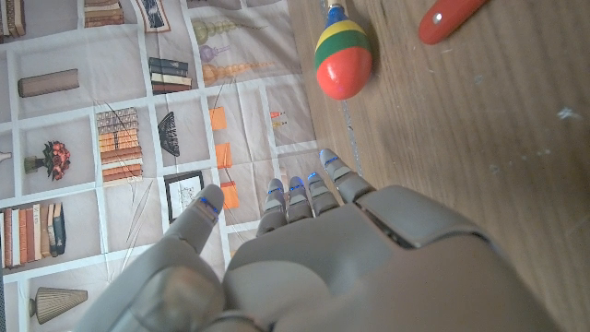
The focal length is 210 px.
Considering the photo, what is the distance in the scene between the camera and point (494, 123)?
106mm

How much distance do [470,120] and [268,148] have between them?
45.6cm

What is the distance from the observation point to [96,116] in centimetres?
53.8

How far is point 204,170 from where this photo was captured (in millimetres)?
531

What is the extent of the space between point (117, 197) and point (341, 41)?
608 mm

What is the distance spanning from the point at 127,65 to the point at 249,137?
1.222ft

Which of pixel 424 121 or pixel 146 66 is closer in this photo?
pixel 424 121

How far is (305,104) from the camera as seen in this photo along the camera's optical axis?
559mm

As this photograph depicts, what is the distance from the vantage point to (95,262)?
501 mm

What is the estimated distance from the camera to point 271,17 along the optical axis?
58.0 centimetres

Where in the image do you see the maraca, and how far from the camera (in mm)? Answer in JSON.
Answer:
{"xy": [343, 59], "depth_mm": 185}

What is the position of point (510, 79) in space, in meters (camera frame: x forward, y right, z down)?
(0.096, 0.102, -0.039)

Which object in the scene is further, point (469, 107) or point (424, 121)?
point (424, 121)

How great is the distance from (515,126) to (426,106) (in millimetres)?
58

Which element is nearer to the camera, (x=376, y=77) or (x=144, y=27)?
(x=376, y=77)

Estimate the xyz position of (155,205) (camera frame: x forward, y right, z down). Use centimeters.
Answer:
(51.9, -34.0, 7.9)

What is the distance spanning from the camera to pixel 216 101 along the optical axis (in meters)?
0.549

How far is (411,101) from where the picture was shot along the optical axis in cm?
16.4
